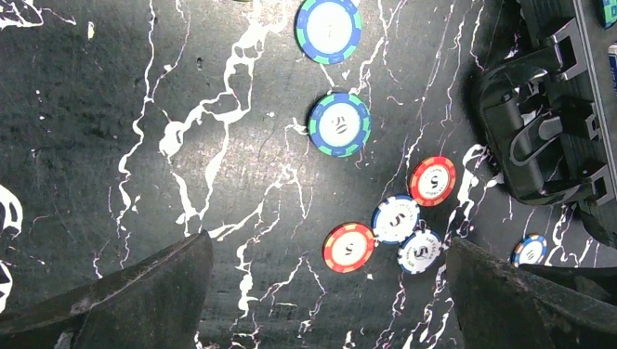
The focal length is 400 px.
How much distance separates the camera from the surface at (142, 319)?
9.7 cm
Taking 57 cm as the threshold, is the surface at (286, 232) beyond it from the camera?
nope
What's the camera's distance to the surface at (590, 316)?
7.0 cm
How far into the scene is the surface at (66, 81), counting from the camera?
20.4 cm
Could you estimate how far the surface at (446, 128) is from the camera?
28.7 cm
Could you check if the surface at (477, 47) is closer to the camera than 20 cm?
nope
